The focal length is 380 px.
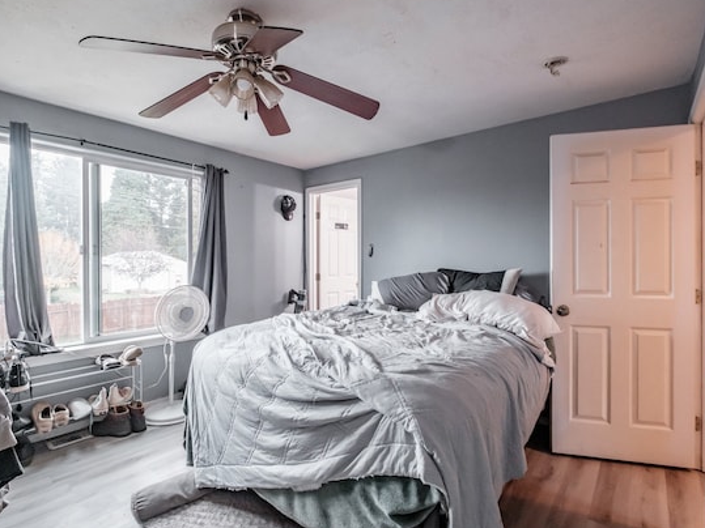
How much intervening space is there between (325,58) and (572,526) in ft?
8.74

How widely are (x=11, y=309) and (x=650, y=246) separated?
4163 millimetres

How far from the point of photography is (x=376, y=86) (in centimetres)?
254

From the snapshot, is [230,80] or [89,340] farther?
[89,340]

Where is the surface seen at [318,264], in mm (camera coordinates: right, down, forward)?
(-440, 6, 4899)

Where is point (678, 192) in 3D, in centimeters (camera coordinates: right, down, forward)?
(193, -43, 235)

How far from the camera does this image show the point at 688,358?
2.31 metres

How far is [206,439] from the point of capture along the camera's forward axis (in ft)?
6.36

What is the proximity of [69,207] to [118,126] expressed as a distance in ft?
2.54

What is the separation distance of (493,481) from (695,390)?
69.3 inches

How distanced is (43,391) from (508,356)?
313 centimetres

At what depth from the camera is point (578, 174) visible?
2544 mm

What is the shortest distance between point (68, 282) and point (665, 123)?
4502mm

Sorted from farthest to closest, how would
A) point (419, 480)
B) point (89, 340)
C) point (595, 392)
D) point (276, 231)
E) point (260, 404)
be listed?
point (276, 231), point (89, 340), point (595, 392), point (260, 404), point (419, 480)

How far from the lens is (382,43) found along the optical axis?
204 cm

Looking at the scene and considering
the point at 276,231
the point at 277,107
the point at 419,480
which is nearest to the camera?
the point at 419,480

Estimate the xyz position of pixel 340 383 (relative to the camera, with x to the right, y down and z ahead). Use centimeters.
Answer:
(-5, 46, 149)

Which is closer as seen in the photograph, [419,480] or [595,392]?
[419,480]

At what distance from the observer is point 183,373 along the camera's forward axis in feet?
11.8

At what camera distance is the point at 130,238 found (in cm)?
329

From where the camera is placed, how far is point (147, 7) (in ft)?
5.54

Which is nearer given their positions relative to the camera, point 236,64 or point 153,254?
point 236,64

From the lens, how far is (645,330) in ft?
7.91
